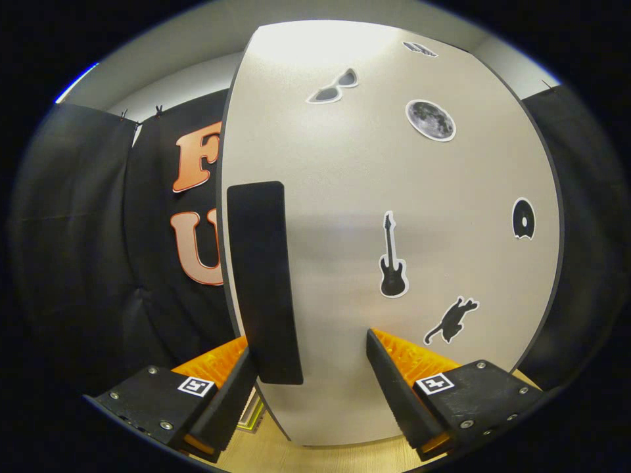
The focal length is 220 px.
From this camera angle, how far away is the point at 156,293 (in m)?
0.553

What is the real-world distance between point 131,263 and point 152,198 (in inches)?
10.49

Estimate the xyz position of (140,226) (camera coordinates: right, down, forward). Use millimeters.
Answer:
(-580, -44, 546)

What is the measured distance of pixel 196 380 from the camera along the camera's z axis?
0.066 m

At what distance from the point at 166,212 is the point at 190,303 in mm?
338

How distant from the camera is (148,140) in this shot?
54.0cm

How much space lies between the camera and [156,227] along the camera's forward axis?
553 mm

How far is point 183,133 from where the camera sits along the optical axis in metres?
0.553

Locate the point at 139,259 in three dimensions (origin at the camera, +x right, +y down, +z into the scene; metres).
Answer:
(-0.595, 0.080, 0.545)

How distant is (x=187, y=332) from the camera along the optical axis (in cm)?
56.1

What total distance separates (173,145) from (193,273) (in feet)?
1.630

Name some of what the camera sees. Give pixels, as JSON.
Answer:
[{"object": "long black handle", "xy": [264, 282]}, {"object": "pale grey cabinet door", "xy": [386, 217]}, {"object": "pale ceiling", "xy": [182, 60]}, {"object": "black cloth wall", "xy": [84, 263]}]

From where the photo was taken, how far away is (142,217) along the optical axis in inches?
21.52

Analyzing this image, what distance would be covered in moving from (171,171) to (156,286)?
43.7cm

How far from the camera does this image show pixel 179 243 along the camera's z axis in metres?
0.560
